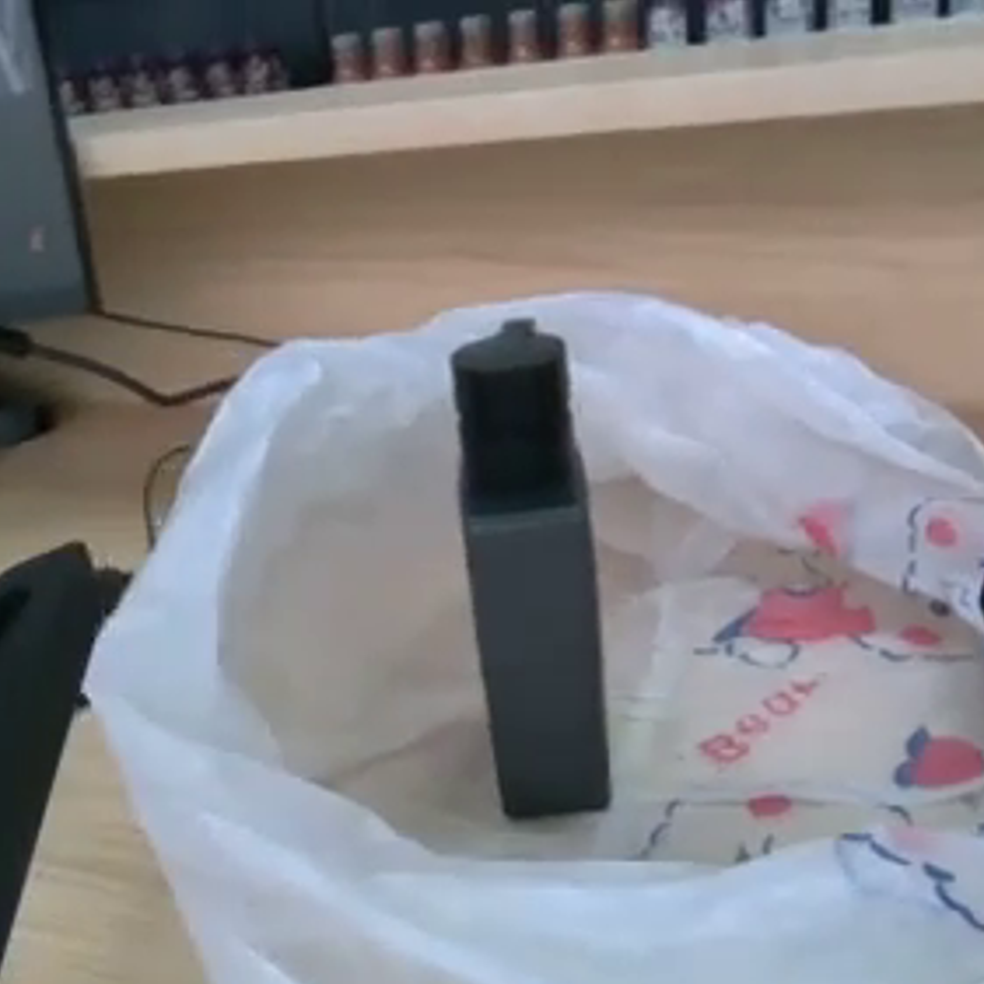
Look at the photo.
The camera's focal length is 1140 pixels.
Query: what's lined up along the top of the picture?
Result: a row of small bottles or jars on a shelf
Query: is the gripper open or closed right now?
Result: you can't tell, since no gripper fingers are clearly visible in the photo.
Query: So how far away from us is the dark bottle at (534, 607) in this picture (inches)?
Result: 12.3 inches
Query: Figure out the length of the dark bottle at (534, 607). Use inches.
Result: 5.7 inches
Query: I'm curious how wide the dark bottle at (534, 607) is. Use inches.
Result: 1.3 inches
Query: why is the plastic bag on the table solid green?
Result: the bag isn't green, it's whitish and see-through with red and blue prints.
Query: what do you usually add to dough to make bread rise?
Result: yeast
